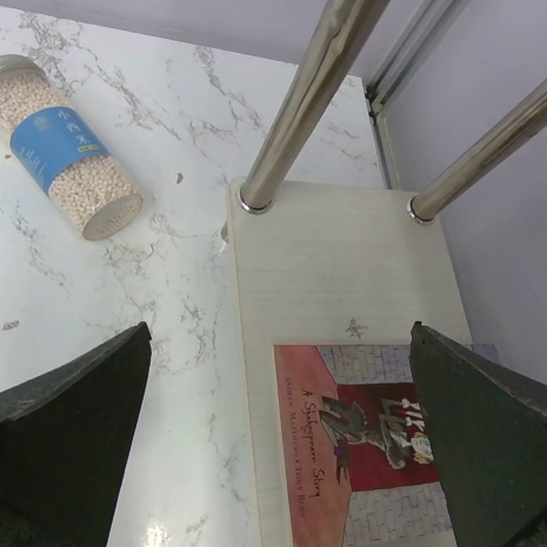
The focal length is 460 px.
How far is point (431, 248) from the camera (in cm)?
40.8
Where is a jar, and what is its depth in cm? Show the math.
Pixel: (32, 114)
Edge pixels: (26, 167), (84, 121)
Size in the image = sqrt((84 - 26)**2 + (167 - 121)**2) = 74 px
Physical size ~ 5.6 cm
Depth = focal length * physical size / size in the image = 460 * 5.6 / 74 = 34.8 cm
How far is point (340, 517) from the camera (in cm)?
28.2
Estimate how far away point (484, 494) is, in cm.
9.6
